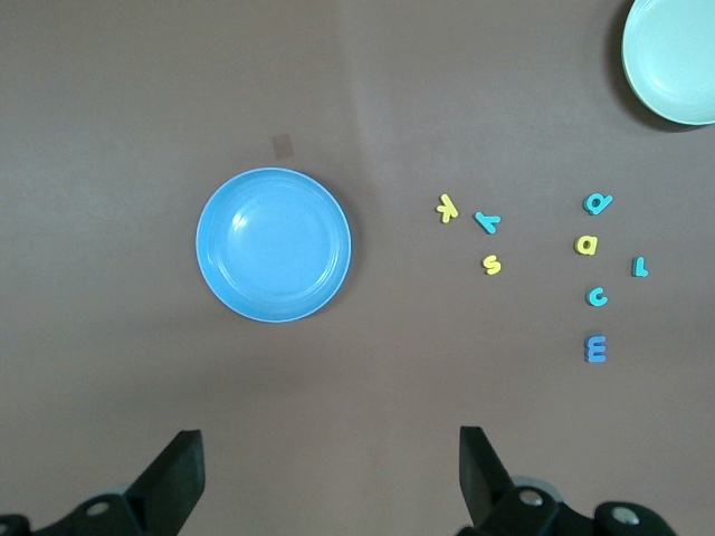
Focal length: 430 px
What's the distance from my viewpoint to the blue plate at (274, 231)?

56.7 cm

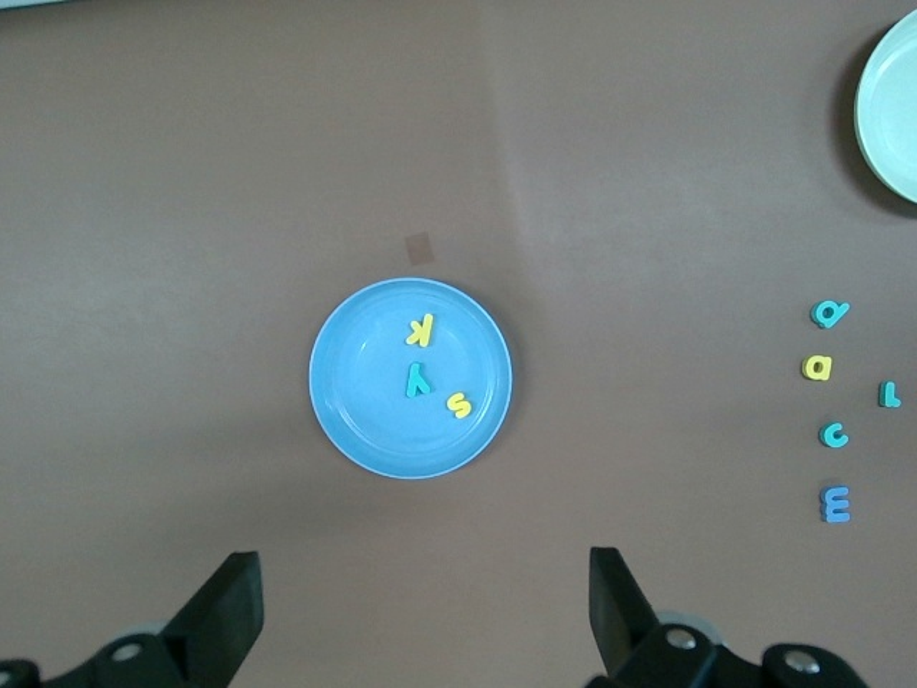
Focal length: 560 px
What's the distance from my viewpoint to the blue plate at (403, 426)?

56.4 cm

